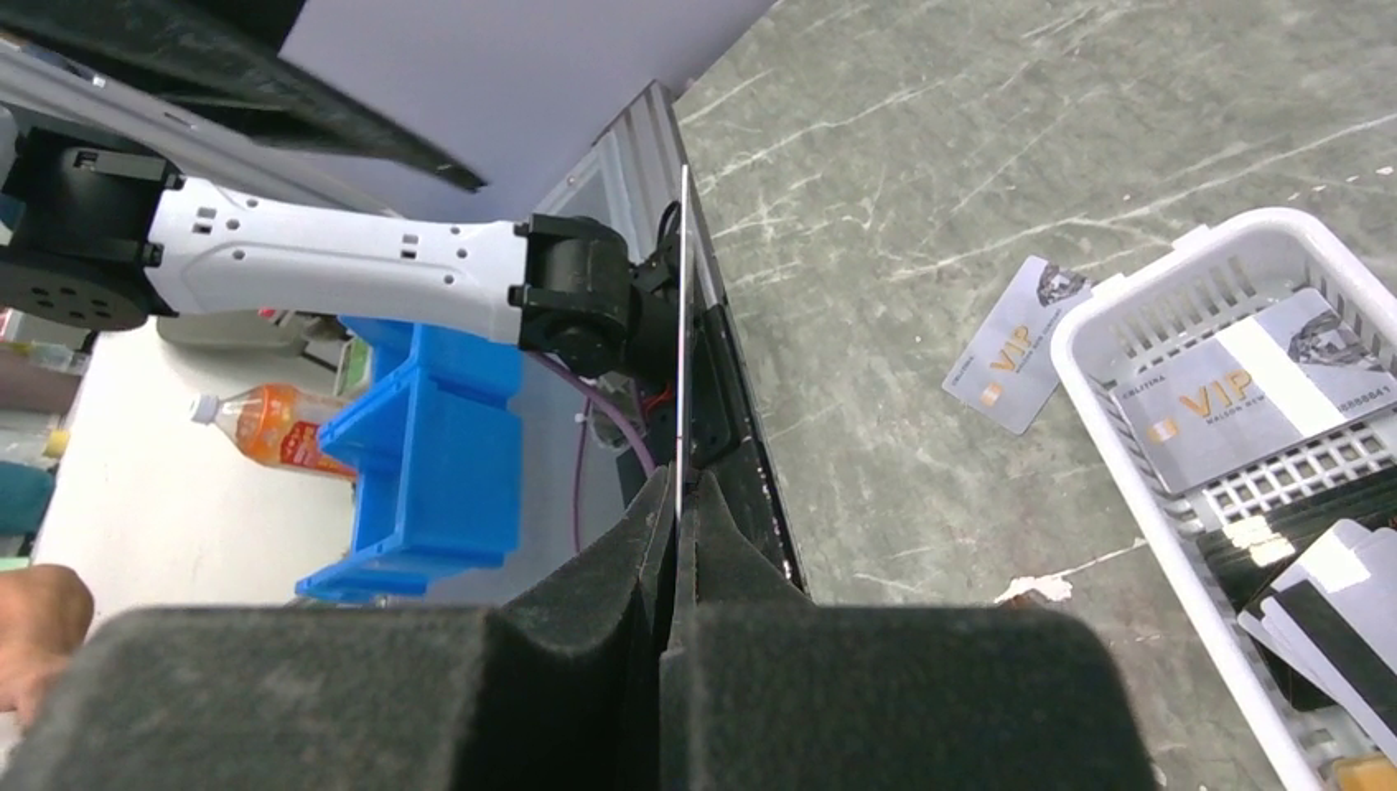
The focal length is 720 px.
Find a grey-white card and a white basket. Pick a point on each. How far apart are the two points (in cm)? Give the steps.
Grey-white card: pixel (1002, 379), depth ~ 37.6 cm
White basket: pixel (1239, 264), depth ~ 29.7 cm
Difference across the image ~ 8.3 cm
Depth difference = 37.6 - 29.7 = 7.9 cm
Total distance = sqrt(difference across the image**2 + depth difference**2) = sqrt(8.3**2 + 7.9**2) = 11.5 cm
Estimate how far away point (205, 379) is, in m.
2.483
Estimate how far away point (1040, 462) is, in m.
0.352
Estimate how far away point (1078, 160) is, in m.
0.381
